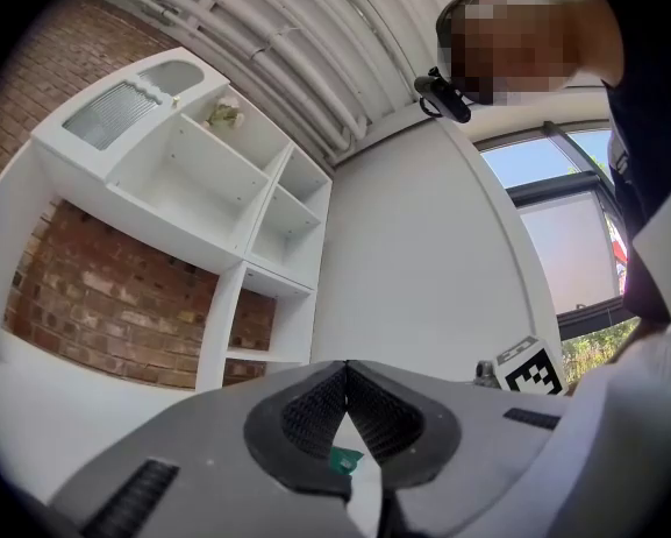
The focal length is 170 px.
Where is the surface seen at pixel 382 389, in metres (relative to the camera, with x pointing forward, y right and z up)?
(0.071, 0.021, -0.057)

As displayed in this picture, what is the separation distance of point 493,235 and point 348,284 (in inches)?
31.78

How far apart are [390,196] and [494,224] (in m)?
0.68

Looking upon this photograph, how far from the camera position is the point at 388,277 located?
0.89m

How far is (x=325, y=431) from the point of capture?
0.250 ft

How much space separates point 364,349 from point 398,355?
0.17 meters

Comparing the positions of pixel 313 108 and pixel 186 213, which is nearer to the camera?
pixel 186 213

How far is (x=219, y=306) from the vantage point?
49.0 centimetres

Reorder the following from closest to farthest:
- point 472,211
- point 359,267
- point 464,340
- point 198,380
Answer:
point 198,380
point 464,340
point 472,211
point 359,267

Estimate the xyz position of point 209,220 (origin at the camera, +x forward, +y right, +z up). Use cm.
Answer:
(63.7, -52.4, 20.1)

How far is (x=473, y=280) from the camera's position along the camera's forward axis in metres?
0.62

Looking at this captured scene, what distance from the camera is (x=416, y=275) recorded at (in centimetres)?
80.1

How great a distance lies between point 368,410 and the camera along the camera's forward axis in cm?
7.9

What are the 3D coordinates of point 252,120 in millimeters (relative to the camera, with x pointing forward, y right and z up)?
(639, -394, 693)

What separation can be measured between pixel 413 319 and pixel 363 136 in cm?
148.3

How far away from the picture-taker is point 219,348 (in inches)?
15.13

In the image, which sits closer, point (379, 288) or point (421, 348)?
point (421, 348)

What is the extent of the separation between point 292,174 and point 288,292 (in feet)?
2.23

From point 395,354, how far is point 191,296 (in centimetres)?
89.2

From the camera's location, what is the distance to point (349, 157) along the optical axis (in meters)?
1.73

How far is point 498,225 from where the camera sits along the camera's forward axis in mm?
620

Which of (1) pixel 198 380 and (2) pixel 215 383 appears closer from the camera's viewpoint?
(2) pixel 215 383

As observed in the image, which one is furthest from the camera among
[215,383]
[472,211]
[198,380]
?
[472,211]
